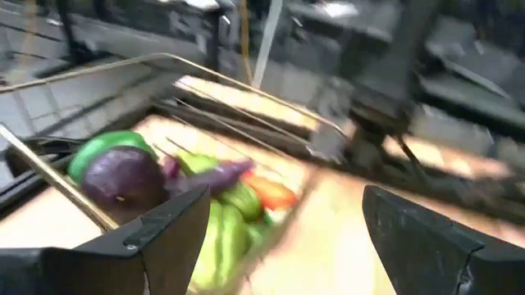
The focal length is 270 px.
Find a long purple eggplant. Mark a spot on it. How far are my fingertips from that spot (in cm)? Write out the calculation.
Where the fingertips would meet: at (289, 196), depth ≈ 11.0 cm
Long purple eggplant: at (221, 177), depth ≈ 27.6 cm
Forward = object depth - fingertip depth = 27.6 - 11.0 = 16.6 cm
Right of the fingertips ≈ -5.5 cm
Down from the fingertips ≈ 0.9 cm
Straight-line distance = √(forward² + right² + down²) = √(16.6² + (-5.5)² + 0.9²) = 17.5 cm
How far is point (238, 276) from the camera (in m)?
0.206
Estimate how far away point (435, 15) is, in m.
0.276
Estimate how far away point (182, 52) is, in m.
2.714
